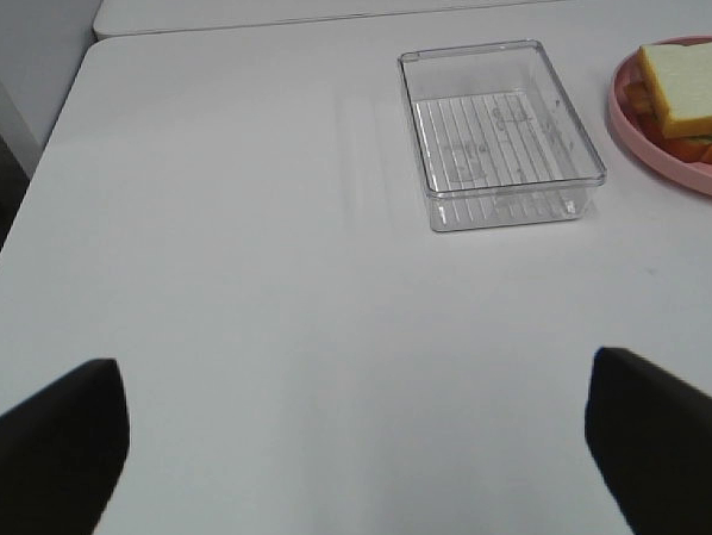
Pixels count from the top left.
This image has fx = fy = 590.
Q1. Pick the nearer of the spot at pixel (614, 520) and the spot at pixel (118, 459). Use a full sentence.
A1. Out of the spot at pixel (614, 520) and the spot at pixel (118, 459), closest to the camera is the spot at pixel (118, 459).

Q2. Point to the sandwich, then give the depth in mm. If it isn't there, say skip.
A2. (689, 93), 481 mm

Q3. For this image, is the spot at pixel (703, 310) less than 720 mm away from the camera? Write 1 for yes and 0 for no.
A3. 1

